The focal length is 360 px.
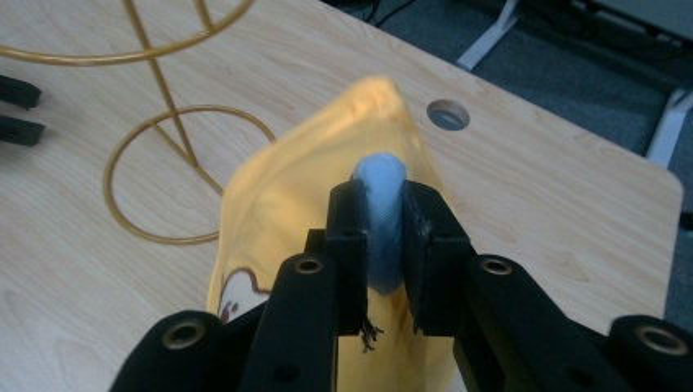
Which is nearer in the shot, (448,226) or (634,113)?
(448,226)

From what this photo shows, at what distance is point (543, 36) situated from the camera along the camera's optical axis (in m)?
1.609

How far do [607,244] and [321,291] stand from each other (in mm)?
369

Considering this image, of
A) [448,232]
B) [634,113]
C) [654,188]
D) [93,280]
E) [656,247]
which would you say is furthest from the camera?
[634,113]

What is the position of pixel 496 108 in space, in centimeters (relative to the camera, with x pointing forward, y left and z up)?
(42.0, -17.8, 10.3)

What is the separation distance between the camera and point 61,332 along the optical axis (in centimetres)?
25.3

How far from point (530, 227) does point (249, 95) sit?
1.054ft

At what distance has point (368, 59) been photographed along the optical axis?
1.464 feet

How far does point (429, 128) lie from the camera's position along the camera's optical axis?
393 mm

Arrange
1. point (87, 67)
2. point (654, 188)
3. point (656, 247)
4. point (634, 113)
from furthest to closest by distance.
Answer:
1. point (634, 113)
2. point (87, 67)
3. point (654, 188)
4. point (656, 247)

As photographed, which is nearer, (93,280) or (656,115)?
(93,280)

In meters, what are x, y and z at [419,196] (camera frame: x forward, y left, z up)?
(0.094, -0.019, 0.000)

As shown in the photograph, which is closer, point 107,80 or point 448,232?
point 448,232

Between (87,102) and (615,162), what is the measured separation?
0.575 m

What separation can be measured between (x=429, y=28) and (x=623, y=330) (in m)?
1.721

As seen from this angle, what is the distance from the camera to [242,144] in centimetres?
35.8

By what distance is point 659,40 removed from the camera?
1.609 metres

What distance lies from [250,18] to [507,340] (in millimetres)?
515

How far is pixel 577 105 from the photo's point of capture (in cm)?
138.0

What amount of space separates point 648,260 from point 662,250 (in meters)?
0.023

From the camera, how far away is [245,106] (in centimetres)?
38.5

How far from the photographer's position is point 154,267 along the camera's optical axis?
11.20 inches

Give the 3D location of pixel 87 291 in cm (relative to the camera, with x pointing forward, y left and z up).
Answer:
(27.0, 19.8, -7.4)
